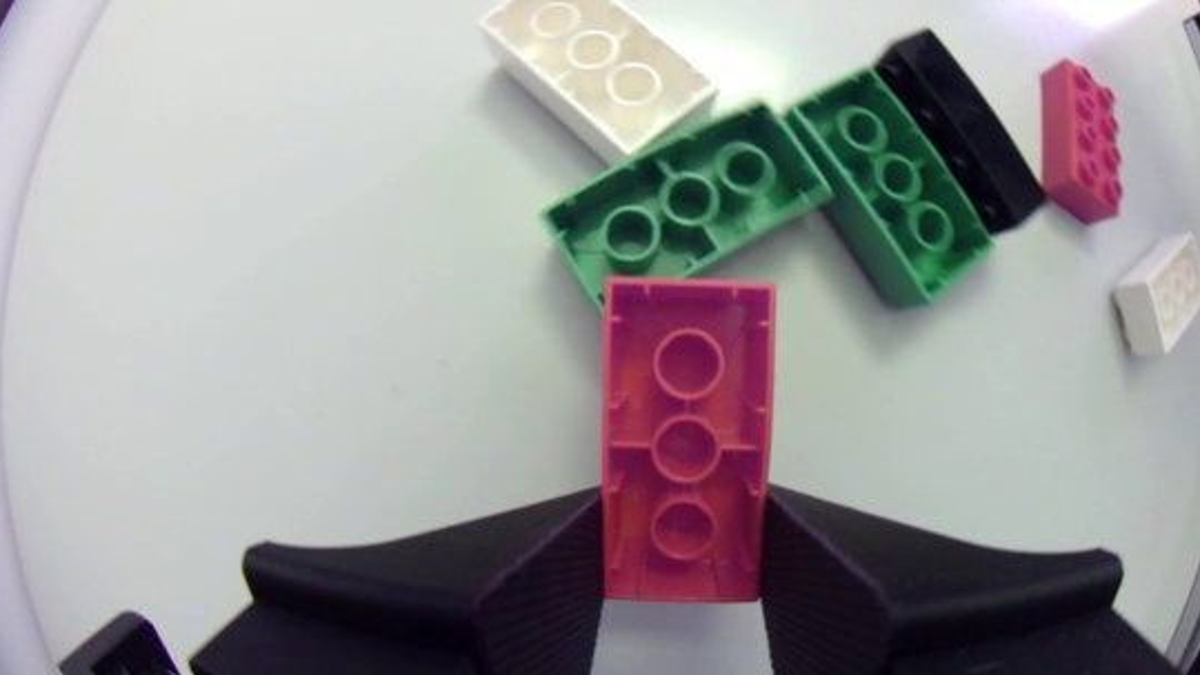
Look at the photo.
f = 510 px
Query: Planning a pinch grasp on the red brick at (685, 434): how wide is it? Use centimetres. Just the number.
Result: 3.2
Query: I'm wondering how far the white brick at (596, 65) is from the red brick at (685, 434). Use centimetres. Just the number.
Result: 9.5
Query: If I'm looking through this camera, how far away is the white brick at (596, 65)? Use centimetres. Just the number.
Result: 11.4
